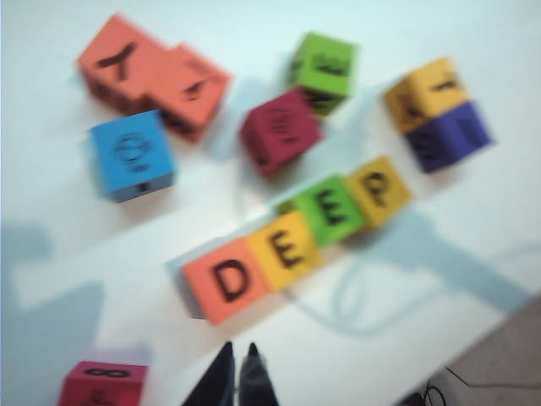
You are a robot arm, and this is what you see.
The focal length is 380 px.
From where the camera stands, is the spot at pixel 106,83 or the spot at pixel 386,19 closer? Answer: The spot at pixel 106,83.
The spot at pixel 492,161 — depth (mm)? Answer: 442 mm.
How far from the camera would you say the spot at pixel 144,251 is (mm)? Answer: 322 mm.
